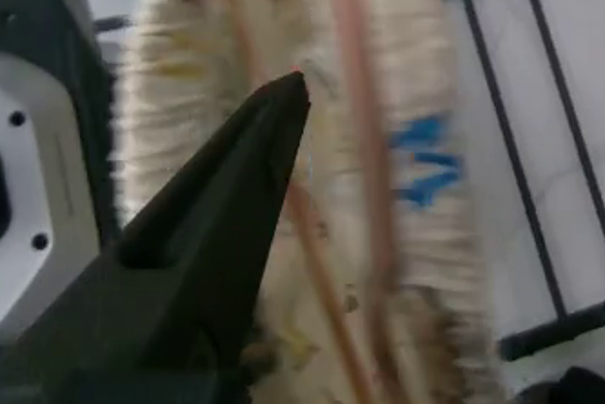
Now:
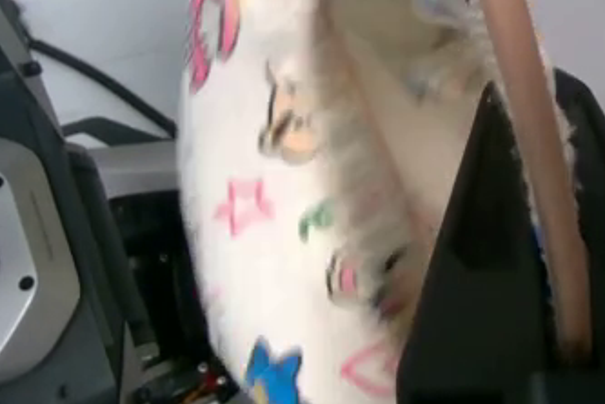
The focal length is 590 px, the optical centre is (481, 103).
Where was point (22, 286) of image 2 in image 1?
[35, 244]
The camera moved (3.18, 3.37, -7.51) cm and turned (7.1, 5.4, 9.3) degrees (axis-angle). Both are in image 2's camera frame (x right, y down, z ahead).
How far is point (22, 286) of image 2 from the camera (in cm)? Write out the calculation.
Same point in image 1: (35, 244)
Lens distortion: too large to triangulate
Estimated depth ≈ 31.9 cm
